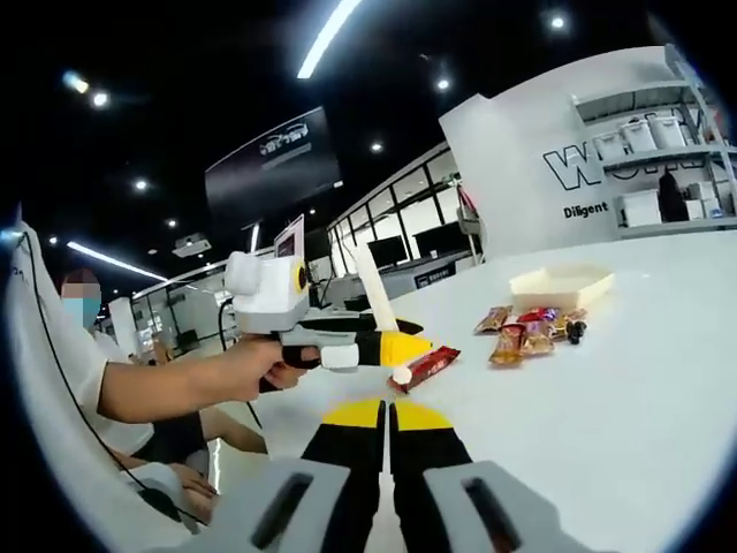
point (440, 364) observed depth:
25.4 cm.
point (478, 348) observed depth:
28.2 cm.
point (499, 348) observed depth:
23.3 cm.
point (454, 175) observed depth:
331.6 cm.
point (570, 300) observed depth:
26.1 cm.
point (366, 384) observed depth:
27.8 cm.
